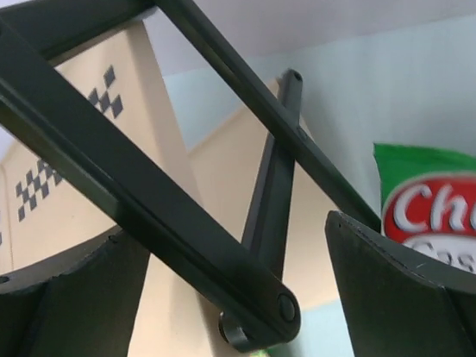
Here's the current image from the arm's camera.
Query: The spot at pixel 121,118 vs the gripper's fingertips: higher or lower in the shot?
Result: Higher.
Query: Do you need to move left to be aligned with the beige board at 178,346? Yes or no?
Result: Yes.
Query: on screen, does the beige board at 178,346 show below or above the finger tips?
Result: Below.
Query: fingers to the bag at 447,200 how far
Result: Approximately 16.7 cm.
